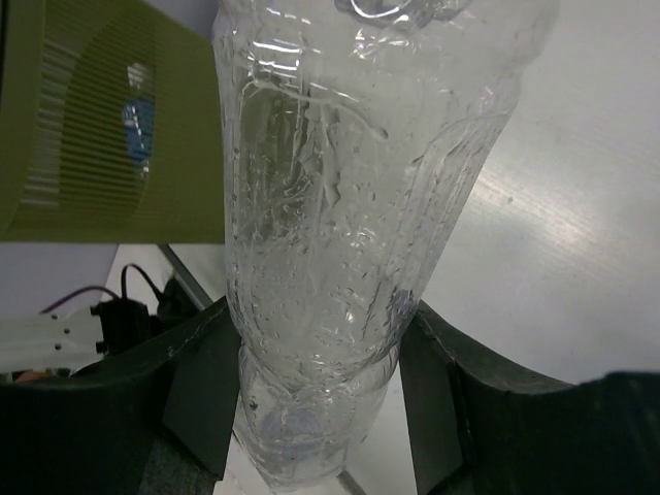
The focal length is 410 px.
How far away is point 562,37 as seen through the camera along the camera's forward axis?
1.046 feet

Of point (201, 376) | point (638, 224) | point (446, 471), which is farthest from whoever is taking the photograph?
point (638, 224)

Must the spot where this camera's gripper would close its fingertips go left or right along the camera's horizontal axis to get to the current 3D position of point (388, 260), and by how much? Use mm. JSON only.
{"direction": "right", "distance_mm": 19}

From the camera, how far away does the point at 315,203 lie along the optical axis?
0.316 ft

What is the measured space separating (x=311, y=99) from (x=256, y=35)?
0.68 inches

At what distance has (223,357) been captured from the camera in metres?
0.111

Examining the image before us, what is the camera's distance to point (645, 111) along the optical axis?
28.1cm

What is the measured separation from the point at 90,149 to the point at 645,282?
40.7 cm

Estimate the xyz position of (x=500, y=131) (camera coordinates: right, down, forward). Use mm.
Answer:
(133, -93, 332)

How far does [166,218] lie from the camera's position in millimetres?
370

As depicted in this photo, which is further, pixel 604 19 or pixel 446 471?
pixel 604 19

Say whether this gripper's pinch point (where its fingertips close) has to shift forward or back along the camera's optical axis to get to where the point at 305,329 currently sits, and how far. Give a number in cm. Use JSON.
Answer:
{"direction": "back", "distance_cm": 3.4}

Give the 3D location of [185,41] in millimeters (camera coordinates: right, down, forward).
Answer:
(-139, -182, 360)

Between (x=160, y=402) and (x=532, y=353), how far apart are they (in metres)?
0.308

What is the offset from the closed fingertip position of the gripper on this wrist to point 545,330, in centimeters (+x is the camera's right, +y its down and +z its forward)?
(16.5, 4.7, 16.1)

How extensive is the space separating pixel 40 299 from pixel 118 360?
820 millimetres

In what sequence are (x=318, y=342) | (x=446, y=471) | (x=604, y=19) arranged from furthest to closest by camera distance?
(x=604, y=19) > (x=318, y=342) > (x=446, y=471)

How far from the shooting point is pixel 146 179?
0.338 metres

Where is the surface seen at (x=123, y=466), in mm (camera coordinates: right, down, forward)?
(-36, 37, 66)

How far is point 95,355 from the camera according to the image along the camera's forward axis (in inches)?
18.28

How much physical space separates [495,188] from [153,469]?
329 mm

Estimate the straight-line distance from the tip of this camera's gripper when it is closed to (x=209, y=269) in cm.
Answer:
48.2

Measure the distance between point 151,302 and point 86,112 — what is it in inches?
18.33

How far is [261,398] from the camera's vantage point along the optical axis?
0.434 feet

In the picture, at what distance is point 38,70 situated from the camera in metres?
0.263

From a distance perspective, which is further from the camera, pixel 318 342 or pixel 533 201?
pixel 533 201

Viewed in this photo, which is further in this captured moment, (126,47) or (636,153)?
(126,47)
